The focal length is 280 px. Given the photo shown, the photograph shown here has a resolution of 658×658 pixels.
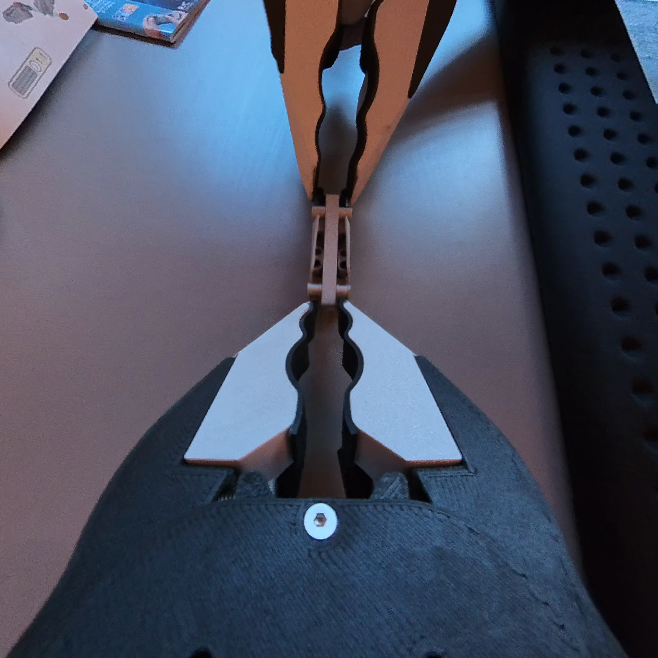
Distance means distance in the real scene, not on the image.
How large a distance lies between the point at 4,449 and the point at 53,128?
22.6cm

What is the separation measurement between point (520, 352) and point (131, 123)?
1.038 feet

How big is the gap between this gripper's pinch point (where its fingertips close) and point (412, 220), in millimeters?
90

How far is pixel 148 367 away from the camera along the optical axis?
154 mm

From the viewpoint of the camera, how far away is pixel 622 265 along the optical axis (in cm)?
15.6

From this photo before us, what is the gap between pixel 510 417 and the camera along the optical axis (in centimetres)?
15.0

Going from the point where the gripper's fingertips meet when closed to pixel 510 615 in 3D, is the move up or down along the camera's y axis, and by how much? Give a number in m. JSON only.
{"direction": "down", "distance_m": 0.056}

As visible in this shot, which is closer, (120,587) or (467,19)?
(120,587)

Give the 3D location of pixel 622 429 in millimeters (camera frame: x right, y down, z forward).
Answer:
(138, 47, 130)

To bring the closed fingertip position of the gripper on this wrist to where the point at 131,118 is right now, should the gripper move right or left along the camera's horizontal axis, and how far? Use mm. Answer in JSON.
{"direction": "left", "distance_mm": 151}

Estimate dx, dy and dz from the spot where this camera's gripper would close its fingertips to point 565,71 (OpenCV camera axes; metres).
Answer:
(0.179, -0.180, 0.055)

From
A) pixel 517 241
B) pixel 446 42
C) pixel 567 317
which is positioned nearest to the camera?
pixel 567 317

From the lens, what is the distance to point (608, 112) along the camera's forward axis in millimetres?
195

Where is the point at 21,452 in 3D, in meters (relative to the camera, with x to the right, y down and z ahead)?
(-0.156, 0.063, 0.140)

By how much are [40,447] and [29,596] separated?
6.3 cm

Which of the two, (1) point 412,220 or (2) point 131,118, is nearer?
(1) point 412,220

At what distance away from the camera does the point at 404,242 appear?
0.601ft

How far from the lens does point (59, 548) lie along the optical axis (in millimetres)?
128

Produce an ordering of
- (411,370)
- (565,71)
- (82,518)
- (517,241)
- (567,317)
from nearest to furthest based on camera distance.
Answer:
(411,370) → (82,518) → (567,317) → (517,241) → (565,71)

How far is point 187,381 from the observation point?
152mm

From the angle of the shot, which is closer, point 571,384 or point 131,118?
point 571,384

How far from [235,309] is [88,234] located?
11.3 cm

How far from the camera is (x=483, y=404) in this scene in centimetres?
15.2

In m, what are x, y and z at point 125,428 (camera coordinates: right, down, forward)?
(-0.106, 0.052, 0.144)

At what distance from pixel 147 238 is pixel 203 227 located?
36 millimetres

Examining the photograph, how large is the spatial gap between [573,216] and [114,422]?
0.941 feet

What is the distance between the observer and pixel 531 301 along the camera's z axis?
0.563 feet
